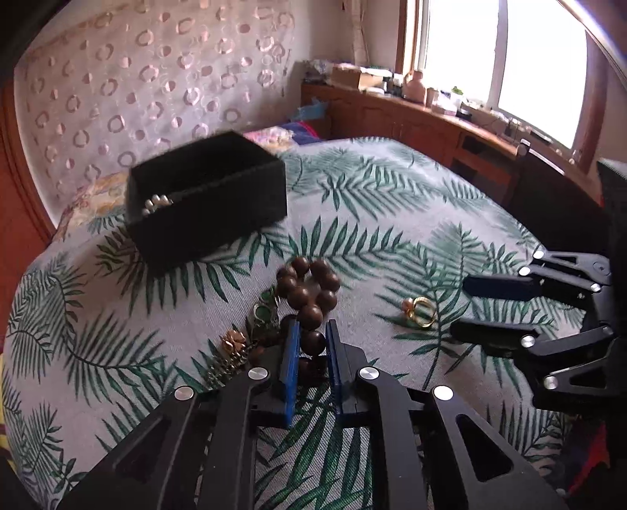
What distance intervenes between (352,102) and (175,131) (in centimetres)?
137.2

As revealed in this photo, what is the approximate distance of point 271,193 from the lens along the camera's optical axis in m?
0.18

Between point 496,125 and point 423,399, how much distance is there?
1615 mm

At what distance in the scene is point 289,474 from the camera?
0.285 ft

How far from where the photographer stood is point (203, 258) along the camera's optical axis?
181mm

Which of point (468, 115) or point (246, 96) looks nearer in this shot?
point (468, 115)

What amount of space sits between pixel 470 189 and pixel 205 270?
1.132ft

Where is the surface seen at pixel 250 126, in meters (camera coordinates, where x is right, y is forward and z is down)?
(-0.539, 1.773, -1.206)

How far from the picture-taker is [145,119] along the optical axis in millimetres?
1230

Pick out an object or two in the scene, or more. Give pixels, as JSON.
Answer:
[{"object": "bead bracelet", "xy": [310, 298]}]

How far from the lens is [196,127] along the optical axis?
5.046 feet

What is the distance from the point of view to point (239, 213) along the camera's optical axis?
0.587 feet

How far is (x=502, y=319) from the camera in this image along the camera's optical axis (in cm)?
14.7

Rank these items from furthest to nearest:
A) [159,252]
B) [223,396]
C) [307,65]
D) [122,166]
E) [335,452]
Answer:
1. [307,65]
2. [122,166]
3. [159,252]
4. [335,452]
5. [223,396]

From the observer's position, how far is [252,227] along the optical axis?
0.20m

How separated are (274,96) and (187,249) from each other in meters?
2.10

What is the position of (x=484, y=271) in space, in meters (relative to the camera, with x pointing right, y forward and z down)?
(0.157, 0.181, 0.004)

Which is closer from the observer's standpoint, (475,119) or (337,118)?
(475,119)
